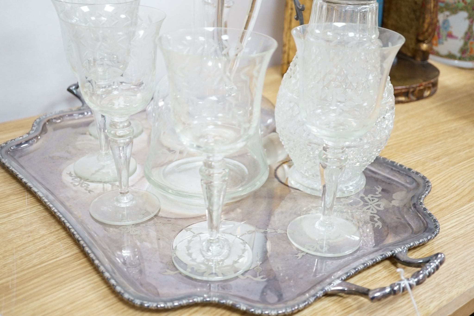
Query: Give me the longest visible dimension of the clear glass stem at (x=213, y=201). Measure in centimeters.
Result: 6.8 centimeters.
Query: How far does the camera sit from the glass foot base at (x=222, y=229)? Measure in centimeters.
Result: 60.8 centimeters.
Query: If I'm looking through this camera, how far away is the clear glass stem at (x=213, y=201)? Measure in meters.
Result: 0.542 meters.
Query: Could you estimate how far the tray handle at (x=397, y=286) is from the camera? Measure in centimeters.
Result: 51.7 centimeters.
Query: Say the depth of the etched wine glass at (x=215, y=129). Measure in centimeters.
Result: 53.1 centimeters.
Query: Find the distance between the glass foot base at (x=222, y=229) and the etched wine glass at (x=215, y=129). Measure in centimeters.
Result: 10.7 centimeters.
